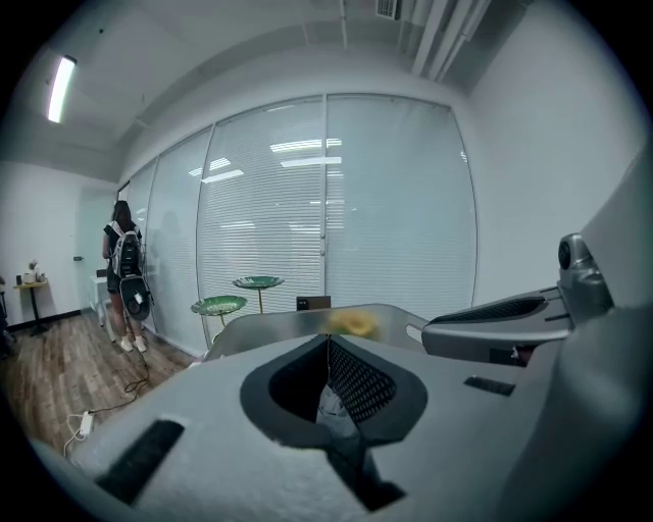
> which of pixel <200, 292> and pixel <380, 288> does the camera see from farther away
Pixel <200, 292>.
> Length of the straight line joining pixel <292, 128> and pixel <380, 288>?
129.5 centimeters.
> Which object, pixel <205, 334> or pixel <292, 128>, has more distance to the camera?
Pixel <205, 334>.
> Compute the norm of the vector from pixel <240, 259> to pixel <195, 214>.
64.3 centimeters.
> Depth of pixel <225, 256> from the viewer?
103.7 centimeters.
